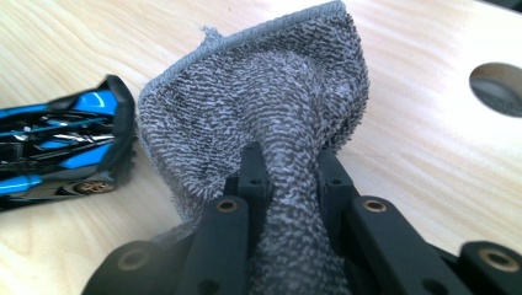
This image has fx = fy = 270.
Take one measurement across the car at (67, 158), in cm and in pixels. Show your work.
True span ≈ 6.5 cm
Endpoints: (57, 99), (74, 197)
Apparent span = √((74 − 57)² + (197 − 99)²) = 99 px
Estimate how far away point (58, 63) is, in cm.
22.7
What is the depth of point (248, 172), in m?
0.076
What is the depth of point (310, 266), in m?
0.066
